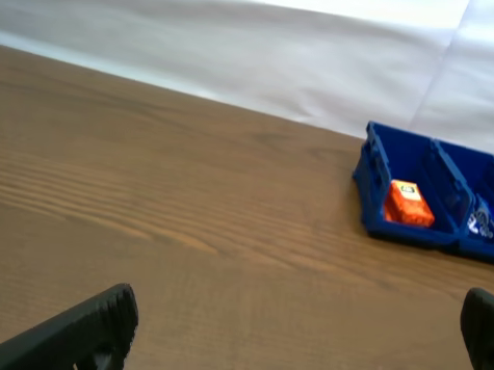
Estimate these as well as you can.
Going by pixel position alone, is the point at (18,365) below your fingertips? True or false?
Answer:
true
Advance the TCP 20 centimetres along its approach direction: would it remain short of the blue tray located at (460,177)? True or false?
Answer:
true
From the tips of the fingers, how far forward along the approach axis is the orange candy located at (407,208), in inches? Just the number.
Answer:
10.5
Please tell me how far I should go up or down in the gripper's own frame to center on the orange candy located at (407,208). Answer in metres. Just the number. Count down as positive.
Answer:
+0.122
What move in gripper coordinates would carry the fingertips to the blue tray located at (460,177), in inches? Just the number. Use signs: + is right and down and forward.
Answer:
[+7.0, +3.7, +11.7]
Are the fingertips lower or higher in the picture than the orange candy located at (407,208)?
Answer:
lower
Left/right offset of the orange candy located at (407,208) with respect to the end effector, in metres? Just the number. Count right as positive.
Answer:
+0.113
